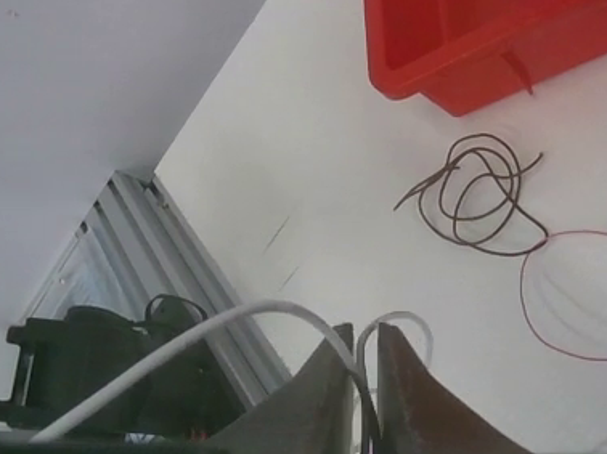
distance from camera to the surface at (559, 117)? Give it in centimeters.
Roughly 36.9 centimeters.
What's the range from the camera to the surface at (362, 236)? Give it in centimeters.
Roughly 44.7 centimeters.
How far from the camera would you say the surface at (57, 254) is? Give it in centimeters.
Roughly 74.6 centimeters.
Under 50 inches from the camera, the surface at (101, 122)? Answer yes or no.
Yes.
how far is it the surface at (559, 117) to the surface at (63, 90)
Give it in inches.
Roughly 19.1 inches.
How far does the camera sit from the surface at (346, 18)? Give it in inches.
Roughly 21.2 inches.
